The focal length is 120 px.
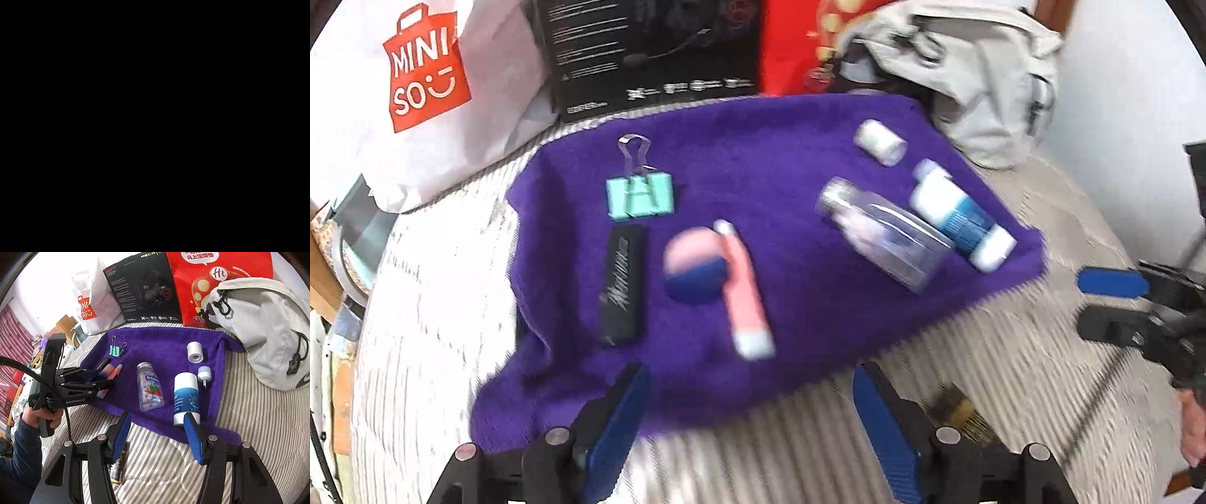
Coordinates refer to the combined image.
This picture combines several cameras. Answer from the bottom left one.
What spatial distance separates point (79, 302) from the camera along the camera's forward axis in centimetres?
27.8

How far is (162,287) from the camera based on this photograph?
0.229 metres

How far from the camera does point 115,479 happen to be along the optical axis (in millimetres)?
134

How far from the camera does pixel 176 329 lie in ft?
0.788

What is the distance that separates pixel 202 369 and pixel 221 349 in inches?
2.15

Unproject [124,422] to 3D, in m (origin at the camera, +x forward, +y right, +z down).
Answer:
(0.097, -0.028, 0.034)

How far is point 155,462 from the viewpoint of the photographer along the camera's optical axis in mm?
149

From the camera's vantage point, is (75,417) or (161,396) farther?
(75,417)

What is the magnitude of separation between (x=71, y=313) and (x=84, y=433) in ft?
2.984

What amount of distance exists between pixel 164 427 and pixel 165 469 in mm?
70

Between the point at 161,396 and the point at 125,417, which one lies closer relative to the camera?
the point at 125,417

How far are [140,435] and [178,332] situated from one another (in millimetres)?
218

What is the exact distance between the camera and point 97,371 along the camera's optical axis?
0.818 feet

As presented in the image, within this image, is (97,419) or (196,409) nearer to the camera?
(196,409)

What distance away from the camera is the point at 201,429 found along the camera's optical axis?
84 mm

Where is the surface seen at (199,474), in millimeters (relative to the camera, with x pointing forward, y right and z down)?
(123, 58, 126)

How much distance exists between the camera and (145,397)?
168mm
